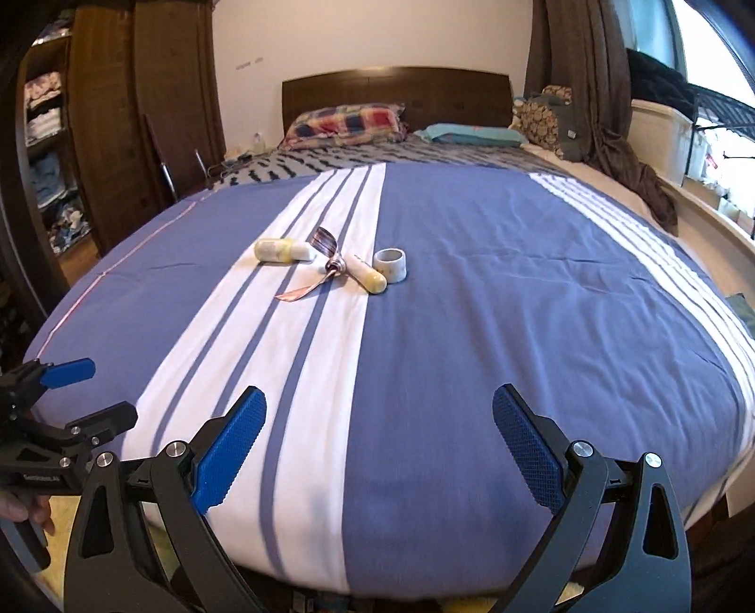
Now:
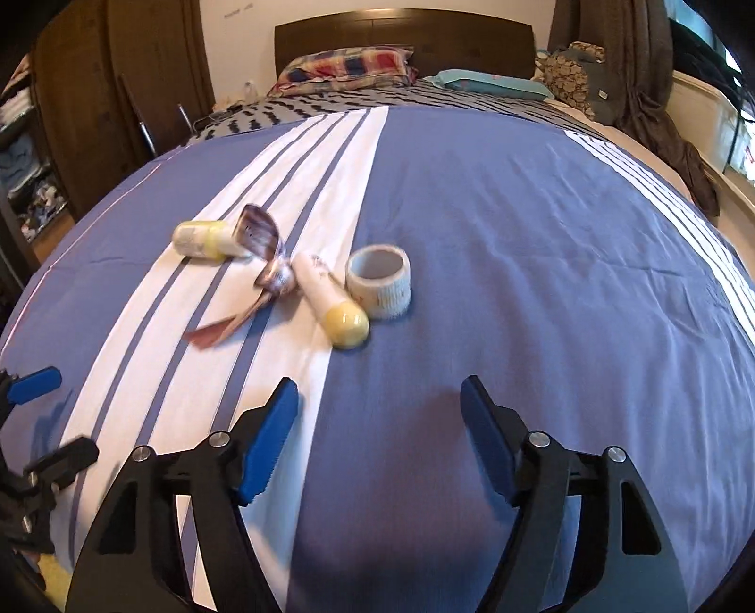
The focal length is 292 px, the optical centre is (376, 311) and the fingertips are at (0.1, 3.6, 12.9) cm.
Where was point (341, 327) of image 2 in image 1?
[373, 281]
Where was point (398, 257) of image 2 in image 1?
[400, 252]
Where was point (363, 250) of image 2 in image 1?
[381, 251]
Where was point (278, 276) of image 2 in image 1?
[338, 262]
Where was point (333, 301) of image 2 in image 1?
[369, 271]
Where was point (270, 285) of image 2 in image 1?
[336, 264]
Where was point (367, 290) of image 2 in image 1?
[386, 265]
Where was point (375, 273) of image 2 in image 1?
[389, 258]
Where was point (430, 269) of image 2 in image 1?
[416, 262]
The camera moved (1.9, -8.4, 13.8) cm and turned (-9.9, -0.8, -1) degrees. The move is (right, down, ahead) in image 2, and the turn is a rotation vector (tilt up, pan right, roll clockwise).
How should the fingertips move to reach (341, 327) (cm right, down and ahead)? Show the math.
Same point in image 1: (373, 281)
Lens distortion: small
Without the rotation = (373, 281) rotated by (9.9, 0.8, 1) degrees = (378, 229)
Shift in y = 229 − 327 = -98 px
Pixels from centre = 229 − 311 = -82 px
Depth = (focal length × move down − pixels from centre × move ahead) / shift = (292 × (-8.4) − (-82) × 13.8) / (-98) = (-2452.8 − (-1131.6)) / (-98) = -1321.2 / (-98) = 13.5 cm
Right of the camera = (x − centre x) × depth / focal length = (341 − 376) × 13.5 / 292 = -1.6 cm
Down from the camera = (y − centre y) × depth / focal length = (327 − 311) × 13.5 / 292 = 0.7 cm
From the fingertips = (right, down, depth) − fingertips = (-1.6, 0.7, 13.5) − (0.1, 3.6, 12.9) = (-1.7, -2.9, 0.6) cm
Is that point where the fingertips would close? no
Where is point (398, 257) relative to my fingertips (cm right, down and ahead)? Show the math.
Same point in image 1: (400, 252)
Lens distortion: small
Without the rotation = (400, 252) rotated by (9.9, 0.8, 1) degrees = (407, 197)
Shift in y = 197 − 257 = -60 px
Pixels from centre = 197 − 311 = -114 px
Depth = (focal length × move down − pixels from centre × move ahead) / shift = (292 × (-8.4) − (-114) × 13.8) / (-60) = (-2452.8 − (-1573.2)) / (-60) = -879.6 / (-60) = 14.7 cm
Right of the camera = (x − centre x) × depth / focal length = (398 − 376) × 14.7 / 292 = 1.1 cm
Down from the camera = (y − centre y) × depth / focal length = (257 − 311) × 14.7 / 292 = -2.7 cm
From the fingertips = (right, down, depth) − fingertips = (1.1, -2.7, 14.7) − (0.1, 3.6, 12.9) = (1.0, -6.3, 1.8) cm
Is that point where the fingertips would close? no
